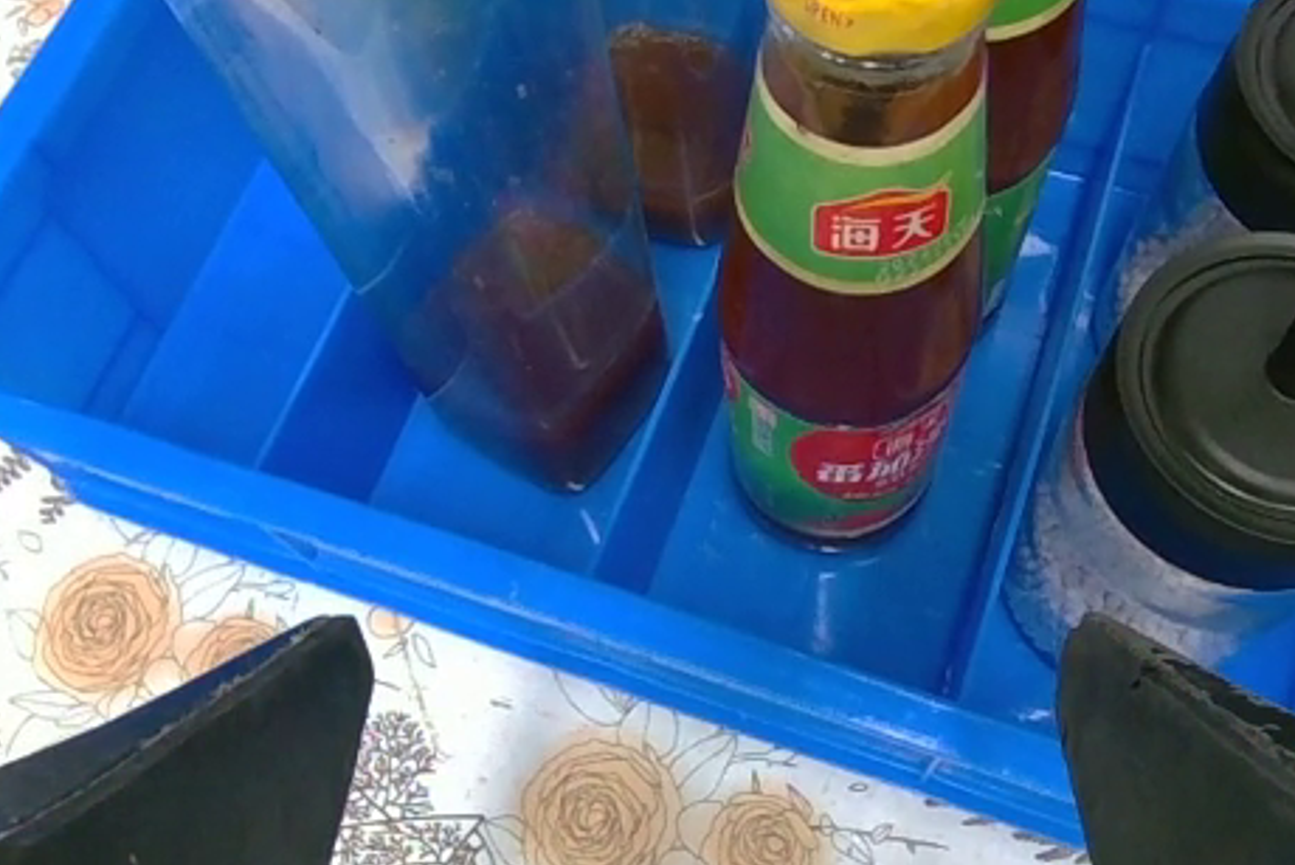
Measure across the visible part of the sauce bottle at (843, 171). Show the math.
Real size ≈ 3.8 cm
Endpoints: (741, 163), (982, 184)
Apparent size = √((982 - 741)² + (184 - 163)²) = 242 px
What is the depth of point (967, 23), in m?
0.155
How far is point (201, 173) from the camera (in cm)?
34.9
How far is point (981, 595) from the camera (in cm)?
27.7
